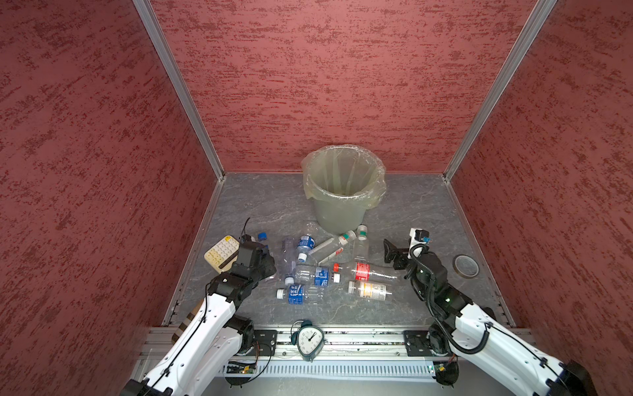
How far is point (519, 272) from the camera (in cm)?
82.6
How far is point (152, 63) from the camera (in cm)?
78.6
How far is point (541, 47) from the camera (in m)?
0.74
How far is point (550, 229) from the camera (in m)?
0.71
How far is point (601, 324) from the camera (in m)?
0.58
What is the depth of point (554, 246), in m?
0.70
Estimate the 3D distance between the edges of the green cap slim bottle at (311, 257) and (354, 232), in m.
0.20
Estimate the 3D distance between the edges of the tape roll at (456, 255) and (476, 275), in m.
0.10
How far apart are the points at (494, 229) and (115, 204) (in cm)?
127.7
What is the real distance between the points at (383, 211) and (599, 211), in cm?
65.3
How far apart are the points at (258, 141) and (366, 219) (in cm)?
61.9
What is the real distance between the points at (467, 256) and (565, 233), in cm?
33.2
